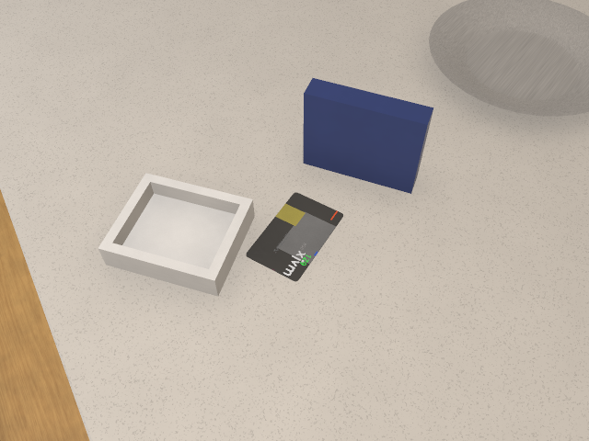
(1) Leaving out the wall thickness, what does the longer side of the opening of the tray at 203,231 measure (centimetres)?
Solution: 8.8
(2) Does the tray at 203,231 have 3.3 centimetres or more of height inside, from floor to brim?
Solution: no
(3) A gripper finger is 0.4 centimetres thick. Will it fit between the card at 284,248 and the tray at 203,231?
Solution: yes
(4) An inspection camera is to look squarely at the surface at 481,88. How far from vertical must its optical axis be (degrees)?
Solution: 22
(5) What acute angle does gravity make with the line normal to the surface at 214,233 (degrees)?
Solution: 0
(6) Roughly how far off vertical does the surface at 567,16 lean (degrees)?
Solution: 64
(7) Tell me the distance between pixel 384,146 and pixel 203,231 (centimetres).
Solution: 17.9
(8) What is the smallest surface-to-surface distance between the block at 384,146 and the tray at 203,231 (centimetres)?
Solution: 8.1
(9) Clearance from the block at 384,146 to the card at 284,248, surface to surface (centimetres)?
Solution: 3.8
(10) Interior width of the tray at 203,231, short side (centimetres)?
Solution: 7.2
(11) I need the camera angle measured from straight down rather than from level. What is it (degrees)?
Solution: 37
